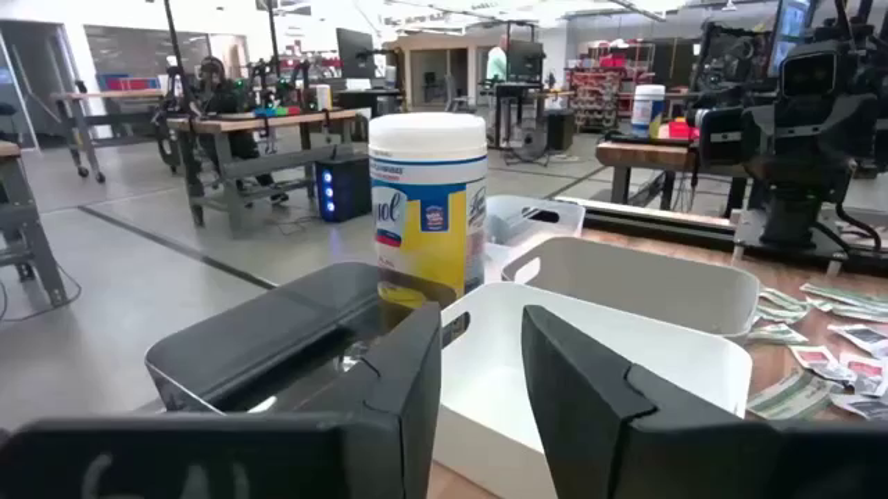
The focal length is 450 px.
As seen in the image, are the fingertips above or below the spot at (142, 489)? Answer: above
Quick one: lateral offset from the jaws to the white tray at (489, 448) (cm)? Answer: right: 1.4 centimeters
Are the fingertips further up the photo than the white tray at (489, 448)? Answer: yes
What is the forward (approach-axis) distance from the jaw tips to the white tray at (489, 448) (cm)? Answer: approximately 11.2 centimeters
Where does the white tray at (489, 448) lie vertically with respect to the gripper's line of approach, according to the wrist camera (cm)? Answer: down: 14.2 centimeters
